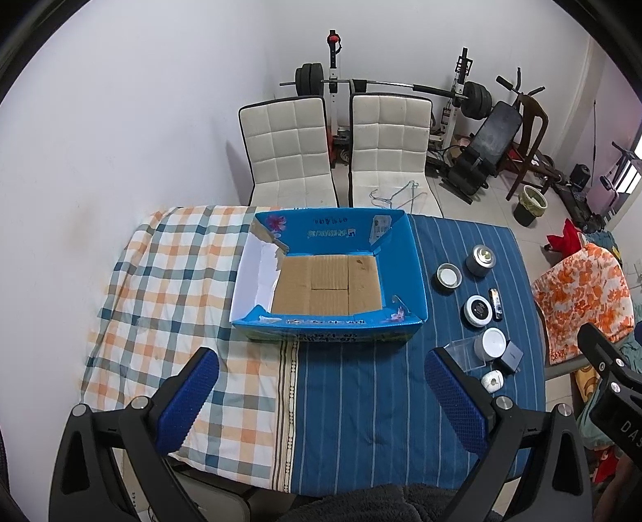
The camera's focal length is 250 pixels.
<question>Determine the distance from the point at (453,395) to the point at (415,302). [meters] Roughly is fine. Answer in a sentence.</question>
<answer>The point at (453,395) and the point at (415,302) are 0.32 m apart.</answer>
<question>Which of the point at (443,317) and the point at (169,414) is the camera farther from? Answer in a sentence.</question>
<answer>From the camera's viewpoint, the farther of the point at (443,317) and the point at (169,414) is the point at (443,317).</answer>
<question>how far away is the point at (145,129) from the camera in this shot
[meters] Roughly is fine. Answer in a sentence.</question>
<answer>The point at (145,129) lies at roughly 0.56 m from the camera.</answer>
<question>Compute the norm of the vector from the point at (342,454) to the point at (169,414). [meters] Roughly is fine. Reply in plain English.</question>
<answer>Straight-line distance, the point at (342,454) to the point at (169,414): 0.39 m.</answer>
